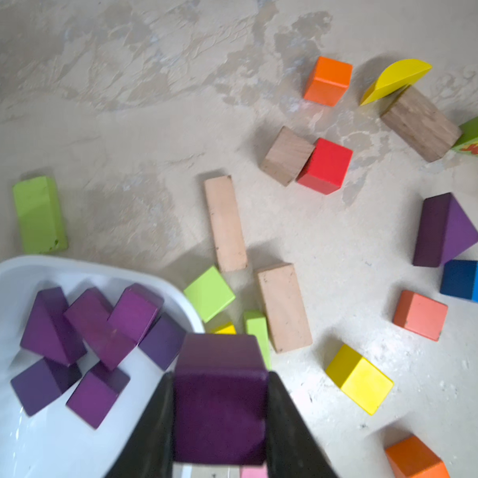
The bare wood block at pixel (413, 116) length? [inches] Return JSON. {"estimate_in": 2.3}
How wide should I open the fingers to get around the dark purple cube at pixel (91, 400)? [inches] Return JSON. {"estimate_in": 1.1}
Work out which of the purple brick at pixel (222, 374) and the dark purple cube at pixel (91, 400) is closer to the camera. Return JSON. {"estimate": "purple brick"}
